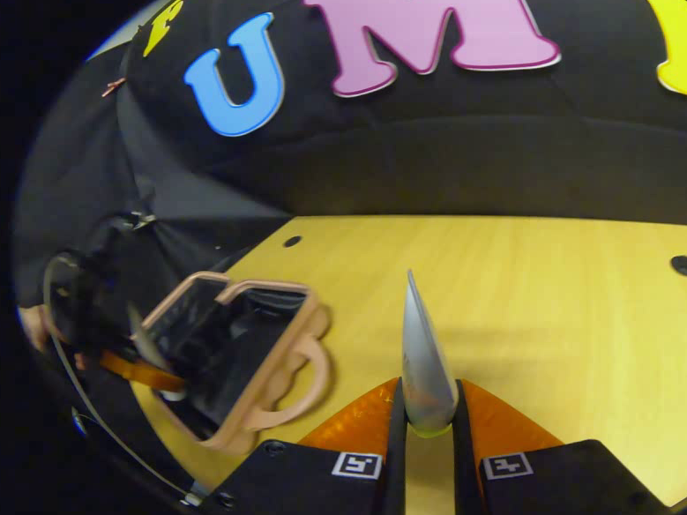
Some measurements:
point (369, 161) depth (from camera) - 52 cm
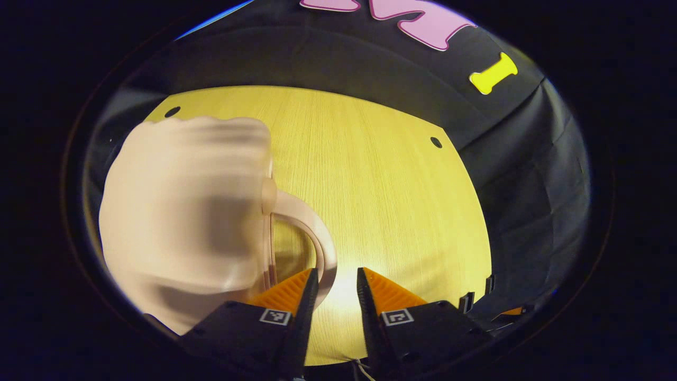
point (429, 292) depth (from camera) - 25 cm
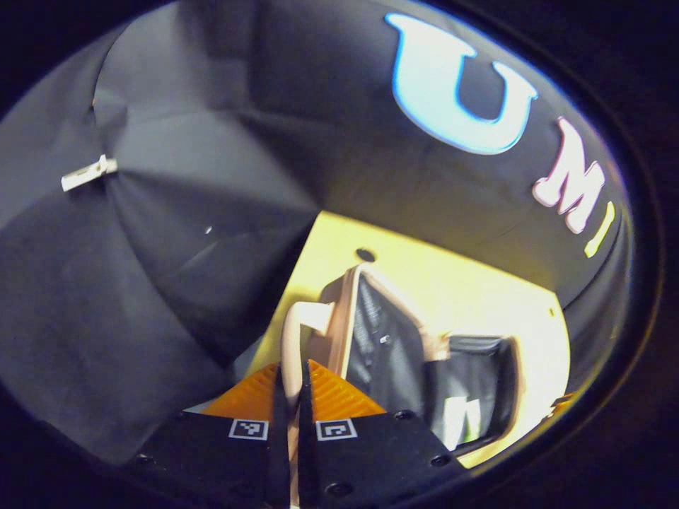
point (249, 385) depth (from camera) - 9 cm
